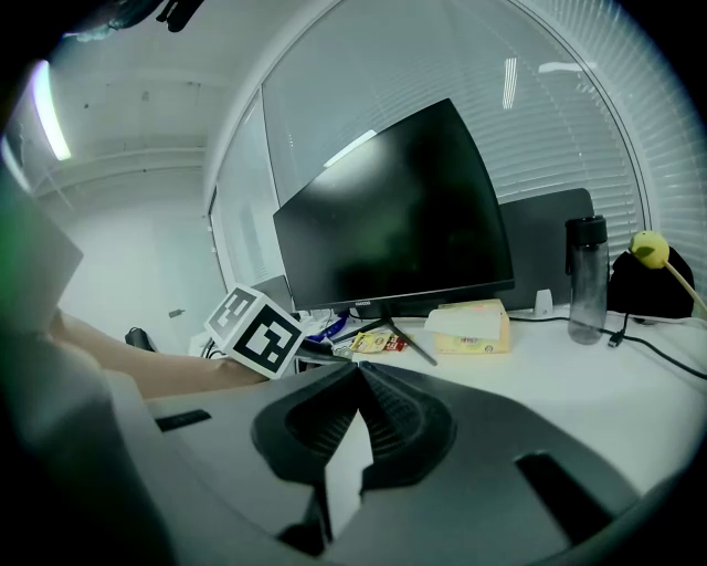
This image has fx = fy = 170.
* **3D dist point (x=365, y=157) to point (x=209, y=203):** 271cm
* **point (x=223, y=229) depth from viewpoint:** 152cm
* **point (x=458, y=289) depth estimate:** 26cm
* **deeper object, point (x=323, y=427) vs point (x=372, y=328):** Point (x=372, y=328)
